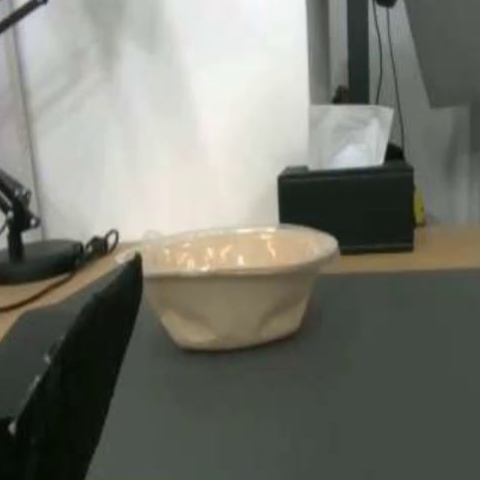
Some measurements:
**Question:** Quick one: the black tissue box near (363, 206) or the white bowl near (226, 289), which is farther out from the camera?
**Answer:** black tissue box

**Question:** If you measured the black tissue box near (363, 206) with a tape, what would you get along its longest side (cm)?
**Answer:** 20

